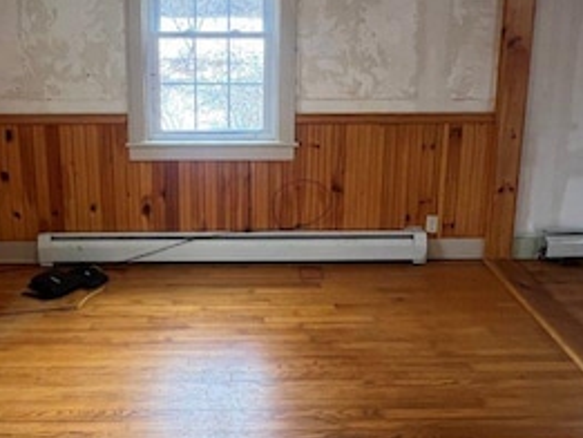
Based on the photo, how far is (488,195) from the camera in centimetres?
371

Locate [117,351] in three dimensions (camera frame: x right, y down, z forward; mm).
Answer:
(-815, 571, 2770)

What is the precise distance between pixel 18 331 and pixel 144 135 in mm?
1226

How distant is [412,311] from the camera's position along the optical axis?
3.22 m

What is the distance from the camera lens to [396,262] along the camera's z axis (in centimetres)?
372

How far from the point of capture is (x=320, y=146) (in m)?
3.50

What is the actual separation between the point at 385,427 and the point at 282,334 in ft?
2.33

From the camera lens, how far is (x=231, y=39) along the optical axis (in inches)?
127

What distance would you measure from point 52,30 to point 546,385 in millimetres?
3022

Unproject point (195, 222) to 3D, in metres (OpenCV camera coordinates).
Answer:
(-0.60, -0.02, 3.55)

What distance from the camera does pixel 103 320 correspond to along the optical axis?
3006 mm

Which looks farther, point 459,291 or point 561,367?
point 459,291

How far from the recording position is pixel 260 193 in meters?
3.53

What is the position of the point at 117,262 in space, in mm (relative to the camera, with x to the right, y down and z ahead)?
(-1064, 223, 3524)

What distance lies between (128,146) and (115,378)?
4.44ft

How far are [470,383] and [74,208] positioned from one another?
2.32 metres

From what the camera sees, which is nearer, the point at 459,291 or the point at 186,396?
the point at 186,396

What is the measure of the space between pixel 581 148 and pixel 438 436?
2.16m

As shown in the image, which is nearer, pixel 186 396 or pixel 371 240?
pixel 186 396

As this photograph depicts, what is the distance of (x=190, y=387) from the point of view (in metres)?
2.56

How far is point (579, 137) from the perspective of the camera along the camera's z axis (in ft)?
12.0
